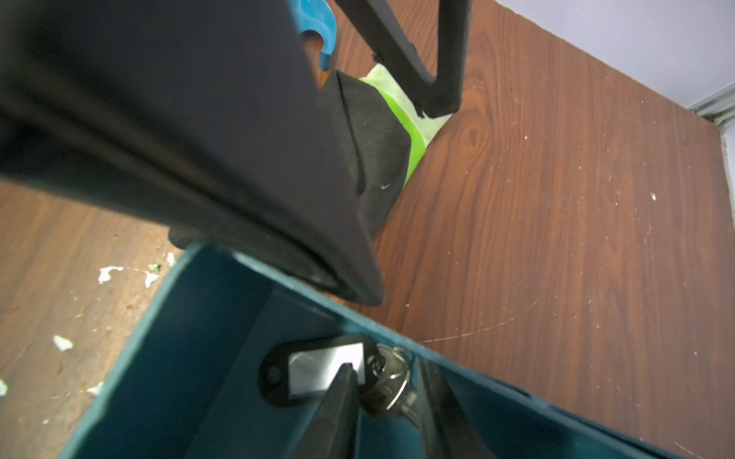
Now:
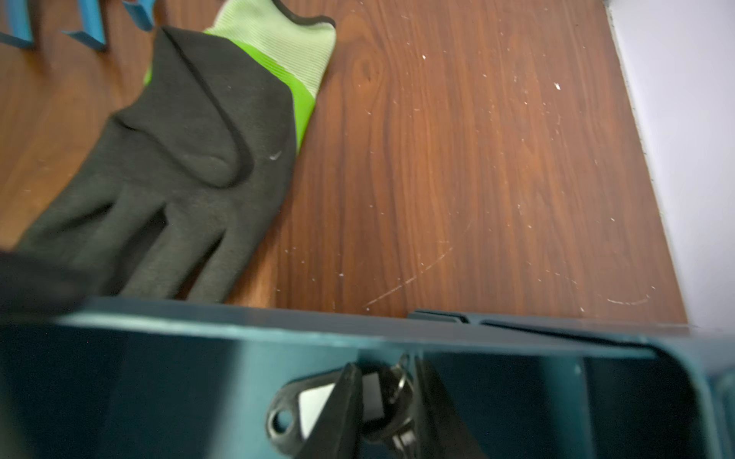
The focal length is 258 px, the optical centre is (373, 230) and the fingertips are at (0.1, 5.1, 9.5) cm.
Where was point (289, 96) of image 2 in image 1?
[408, 142]
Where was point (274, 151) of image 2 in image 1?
[384, 182]
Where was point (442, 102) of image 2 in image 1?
[534, 181]
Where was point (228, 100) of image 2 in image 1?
[361, 133]
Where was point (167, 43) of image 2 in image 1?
[335, 81]
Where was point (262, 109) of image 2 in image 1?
[383, 147]
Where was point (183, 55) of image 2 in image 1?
[342, 93]
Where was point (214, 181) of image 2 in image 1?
[337, 192]
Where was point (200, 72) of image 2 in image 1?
[348, 108]
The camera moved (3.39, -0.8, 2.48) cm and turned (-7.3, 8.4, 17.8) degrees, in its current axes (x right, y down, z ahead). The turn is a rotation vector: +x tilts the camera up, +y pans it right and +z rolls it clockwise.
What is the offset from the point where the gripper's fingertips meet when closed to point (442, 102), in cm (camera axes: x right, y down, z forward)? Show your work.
Same point in image 1: (534, 181)
Lens distortion: small
Without the rotation = (534, 181) rotated by (7.3, -8.4, -17.8) degrees = (465, 111)
Shift in x = 465 - 442 = 23 px
Pixels from centre = 465 - 373 = 92 px
Depth = (focal length · move right - pixels from centre · move ahead) / shift = (258 · 3.39 - 92 · 2.48) / 23 = (874.62 - 228.16) / 23 = 646.46 / 23 = 28.1 cm
Right of the camera ≈ 7.5 cm
Down from the camera ≈ -13.0 cm
From the fingertips = (right, down, depth) - fingertips = (7.5, -13.0, 28.1) - (0.1, 5.1, 9.5) = (7.4, -18.1, 18.6) cm
Between the fingers? no
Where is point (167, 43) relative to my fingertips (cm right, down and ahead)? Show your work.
Same point in image 1: (335, 81)
Lens distortion: small, but non-square pixels can throw off triangulation
Depth by eye ≈ 16.4 cm
Right of the camera ≈ -13.2 cm
Down from the camera ≈ -11.2 cm
From the fingertips = (right, down, depth) - fingertips = (-13.2, -11.2, 16.4) - (0.1, 5.1, 9.5) = (-13.3, -16.3, 6.9) cm
Between the fingers? no
